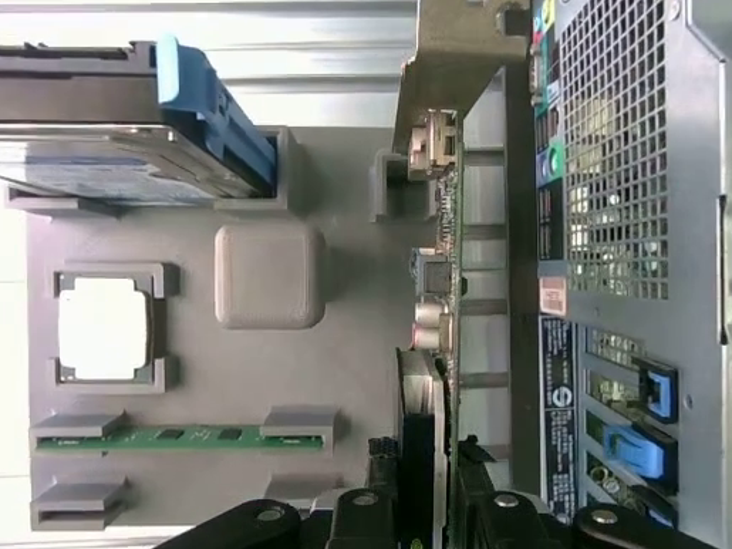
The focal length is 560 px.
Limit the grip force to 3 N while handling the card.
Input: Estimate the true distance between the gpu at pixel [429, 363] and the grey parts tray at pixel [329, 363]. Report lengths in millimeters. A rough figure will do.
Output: 158
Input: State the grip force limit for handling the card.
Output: 3 N
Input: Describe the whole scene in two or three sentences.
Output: A black gripper holds an upright circuit card with a metal bracket above a grey tray of computer parts. The tray holds a drive with a blue-edged carrier, a square chip and a green memory stick. An open-sided computer case with a mesh panel and coloured ports stands on the right.
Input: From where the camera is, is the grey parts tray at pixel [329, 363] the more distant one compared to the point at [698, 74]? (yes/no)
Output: yes
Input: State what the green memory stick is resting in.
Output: The green memory stick is resting in holders on the grey tray.
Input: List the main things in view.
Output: Gripper, circuit card, grey tray, drive, square chip, green memory stick, computer case
